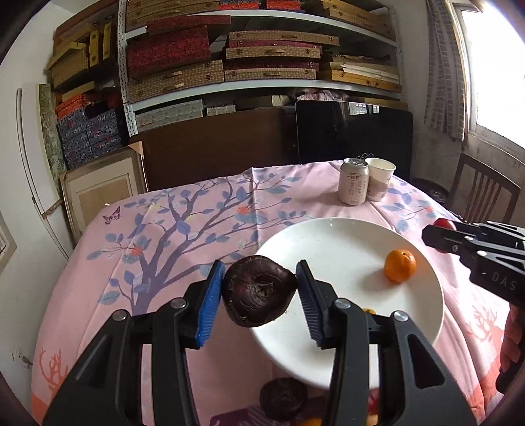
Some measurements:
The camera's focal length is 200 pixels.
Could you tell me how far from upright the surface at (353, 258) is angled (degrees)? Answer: 86°
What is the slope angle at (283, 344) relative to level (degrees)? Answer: 45°
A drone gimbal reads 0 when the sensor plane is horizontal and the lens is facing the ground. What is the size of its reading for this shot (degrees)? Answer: 56°
